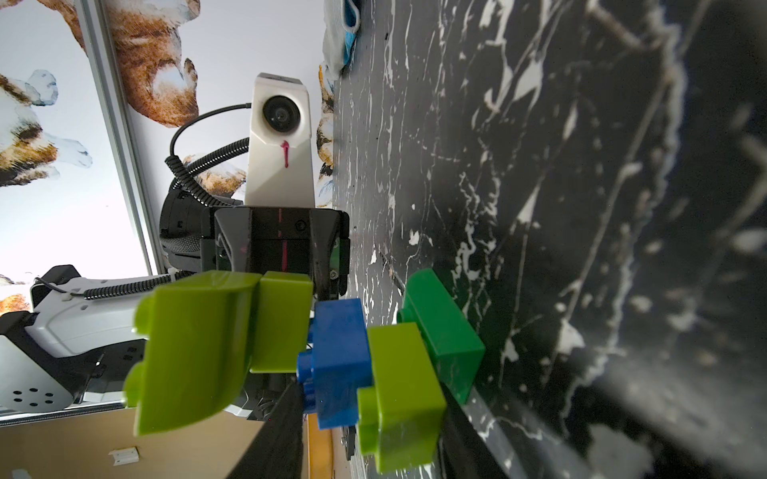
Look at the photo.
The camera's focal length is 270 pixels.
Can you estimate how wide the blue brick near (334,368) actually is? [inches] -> Roughly 0.9 in.
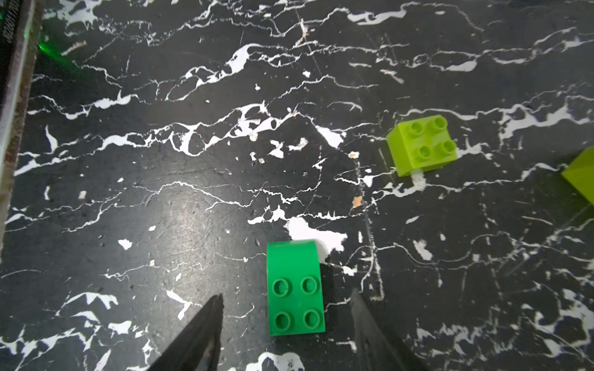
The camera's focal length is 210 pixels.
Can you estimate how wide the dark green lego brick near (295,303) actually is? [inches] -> Roughly 1.2 in.
